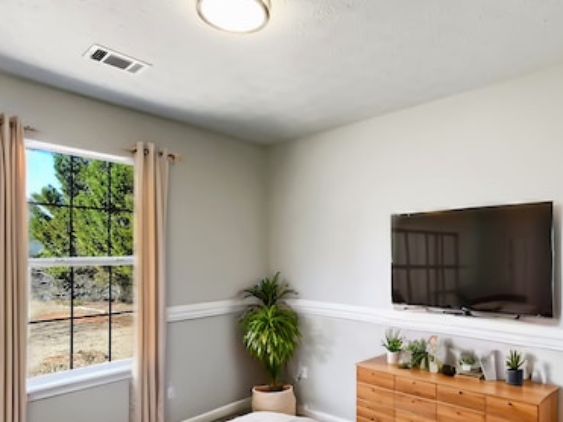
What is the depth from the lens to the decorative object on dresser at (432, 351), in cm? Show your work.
Opposite edges: (432, 335), (433, 373)
Actual span across the line of sight ≈ 28.6 cm
Apparent span = √((433 - 432)² + (373 - 335)²) = 38 px
Focal length ≈ 420 px
Distance = focal length · actual span / apparent span = 420 · 28.6 / 38 = 316.1 cm
